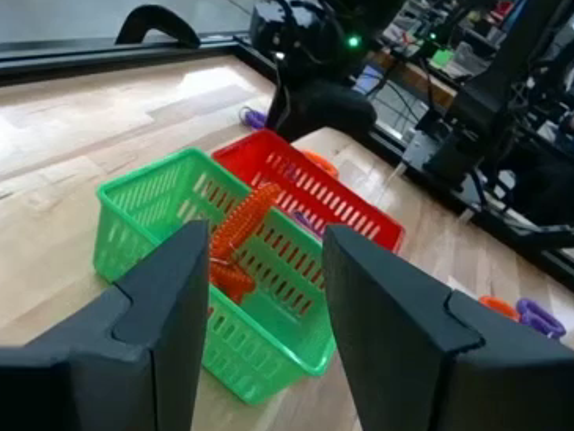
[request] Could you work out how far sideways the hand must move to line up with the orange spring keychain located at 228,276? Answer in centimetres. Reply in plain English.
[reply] Centering the tool tip on the orange spring keychain located at 228,276 calls for a sideways translation of 1.2 cm to the left.
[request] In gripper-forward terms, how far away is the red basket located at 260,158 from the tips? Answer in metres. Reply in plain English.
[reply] The gripper's remaining advance to be level with the red basket located at 260,158 is 0.339 m.
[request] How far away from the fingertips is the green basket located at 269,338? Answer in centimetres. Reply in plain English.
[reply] The gap from the gripper tips to the green basket located at 269,338 is around 15.5 cm.
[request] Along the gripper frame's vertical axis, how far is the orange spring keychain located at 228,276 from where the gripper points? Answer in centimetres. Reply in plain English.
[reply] The up/down move of the end effector in its own frame that lines it up with the orange spring keychain located at 228,276 is 12.3 cm down.
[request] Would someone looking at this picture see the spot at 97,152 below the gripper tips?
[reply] No.
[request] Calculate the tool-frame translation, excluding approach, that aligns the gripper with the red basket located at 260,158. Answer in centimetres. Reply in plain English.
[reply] To line the gripper up with the red basket located at 260,158 in its own frame, it should move 1.5 cm to the right and 10.0 cm down.
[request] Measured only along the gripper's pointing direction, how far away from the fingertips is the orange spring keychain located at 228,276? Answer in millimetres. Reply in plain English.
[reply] Moving straight along its axis, the tool tip reaches the level of the orange spring keychain located at 228,276 after 182 mm.
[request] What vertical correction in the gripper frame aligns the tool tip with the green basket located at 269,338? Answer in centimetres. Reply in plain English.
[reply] For the arm to point straight at the green basket located at 269,338, its up/down shift in gripper coordinates is 11.1 cm down.
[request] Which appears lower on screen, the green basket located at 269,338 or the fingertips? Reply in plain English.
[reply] The green basket located at 269,338 is lower in the picture.
